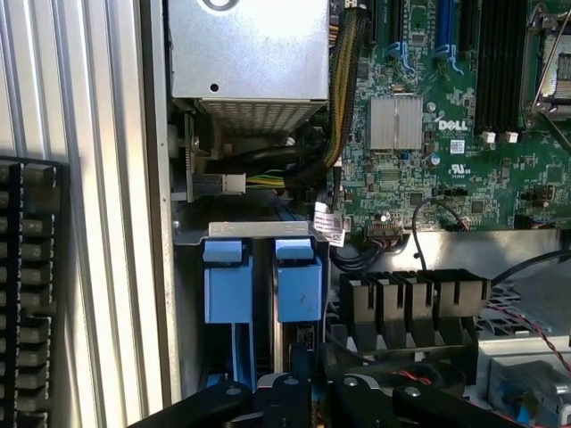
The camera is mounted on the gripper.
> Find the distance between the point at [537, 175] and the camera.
12.2 inches
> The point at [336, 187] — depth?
9.7 inches
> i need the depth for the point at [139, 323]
12.6 inches
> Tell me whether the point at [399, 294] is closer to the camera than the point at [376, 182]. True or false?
true
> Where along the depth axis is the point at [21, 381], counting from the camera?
10.8 inches
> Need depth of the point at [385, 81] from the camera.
11.2 inches
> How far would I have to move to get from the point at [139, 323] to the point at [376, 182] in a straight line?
9.7 inches
